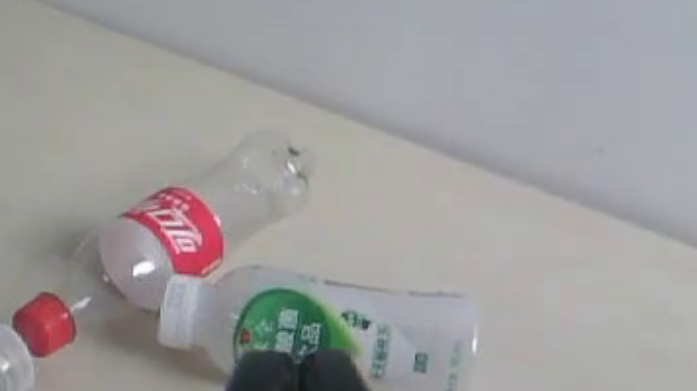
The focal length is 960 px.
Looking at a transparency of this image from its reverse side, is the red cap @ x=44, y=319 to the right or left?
right
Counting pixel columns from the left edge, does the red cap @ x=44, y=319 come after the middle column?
no
